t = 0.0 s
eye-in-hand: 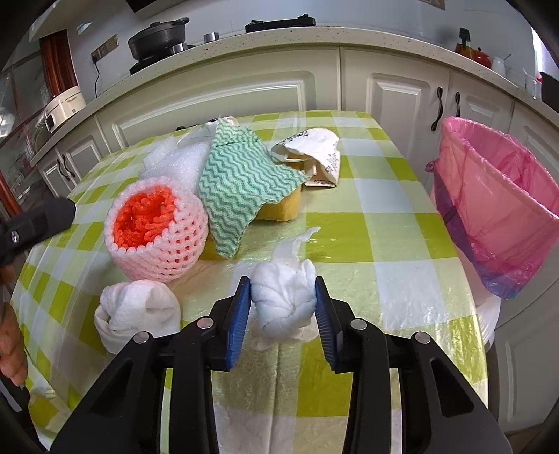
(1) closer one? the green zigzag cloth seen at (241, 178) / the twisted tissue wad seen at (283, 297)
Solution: the twisted tissue wad
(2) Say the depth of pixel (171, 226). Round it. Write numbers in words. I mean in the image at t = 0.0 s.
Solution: eleven centimetres
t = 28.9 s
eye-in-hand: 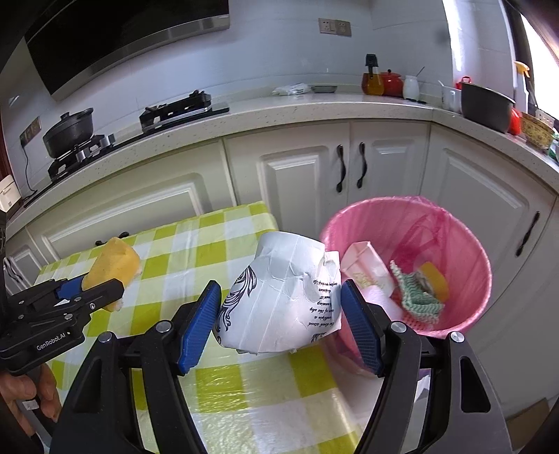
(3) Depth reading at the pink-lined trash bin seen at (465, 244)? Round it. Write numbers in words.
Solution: twenty-three centimetres
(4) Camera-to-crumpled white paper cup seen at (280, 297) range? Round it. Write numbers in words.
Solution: ten centimetres
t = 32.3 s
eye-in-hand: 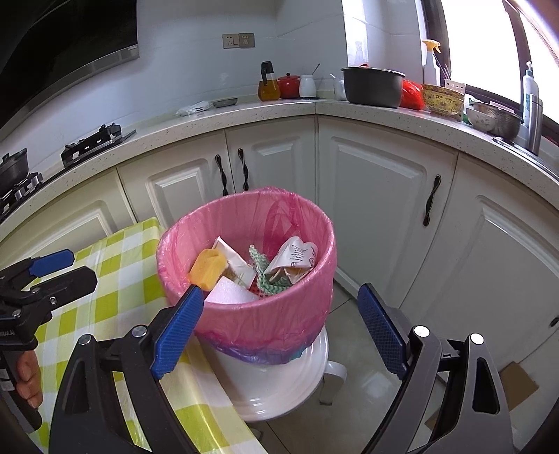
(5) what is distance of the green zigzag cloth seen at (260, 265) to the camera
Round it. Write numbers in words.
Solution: thirty-two centimetres
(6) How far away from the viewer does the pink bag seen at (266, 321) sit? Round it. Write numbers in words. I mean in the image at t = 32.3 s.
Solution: twenty centimetres
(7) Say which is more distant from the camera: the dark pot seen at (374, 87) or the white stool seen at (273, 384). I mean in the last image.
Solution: the dark pot
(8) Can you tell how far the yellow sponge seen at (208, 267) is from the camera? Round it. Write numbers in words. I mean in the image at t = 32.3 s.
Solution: thirty-one centimetres
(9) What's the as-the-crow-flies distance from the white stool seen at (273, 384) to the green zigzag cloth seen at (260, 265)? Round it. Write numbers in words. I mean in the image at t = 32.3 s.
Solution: twenty-one centimetres
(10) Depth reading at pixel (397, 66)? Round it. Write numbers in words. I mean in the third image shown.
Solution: sixty-nine centimetres
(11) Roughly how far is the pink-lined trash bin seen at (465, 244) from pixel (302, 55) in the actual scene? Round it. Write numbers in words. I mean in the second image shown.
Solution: one hundred centimetres
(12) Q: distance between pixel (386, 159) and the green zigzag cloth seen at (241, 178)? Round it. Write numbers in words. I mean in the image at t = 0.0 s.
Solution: twenty-one centimetres
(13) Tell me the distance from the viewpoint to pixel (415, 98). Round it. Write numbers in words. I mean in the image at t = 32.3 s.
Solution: fifty-two centimetres
